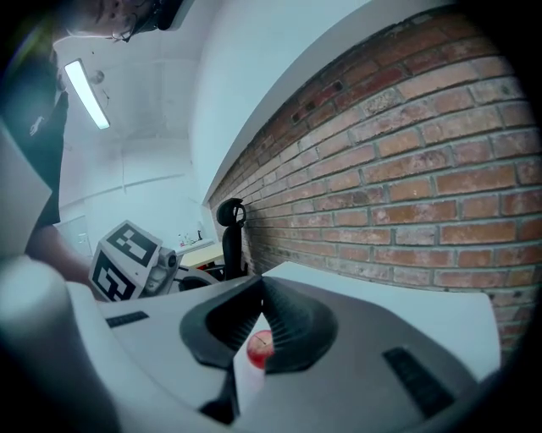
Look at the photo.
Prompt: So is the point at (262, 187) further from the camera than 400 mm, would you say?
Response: yep

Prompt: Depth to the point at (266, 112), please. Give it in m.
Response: 0.431 m

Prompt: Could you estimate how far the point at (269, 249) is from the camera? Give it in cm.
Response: 81.2 cm

